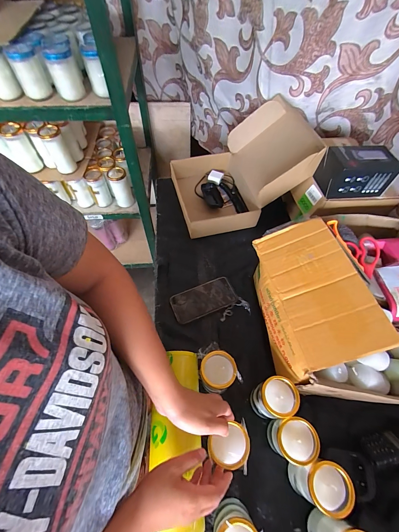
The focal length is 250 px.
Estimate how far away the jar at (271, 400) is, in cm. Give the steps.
Edges: (249, 398), (300, 398)
Physical size ~ 9.5 cm
Size in pixels = 300 - 249 = 51 px
Depth = focal length * physical size / size in pixels = 250 * 9.5 / 51 = 46.6 cm
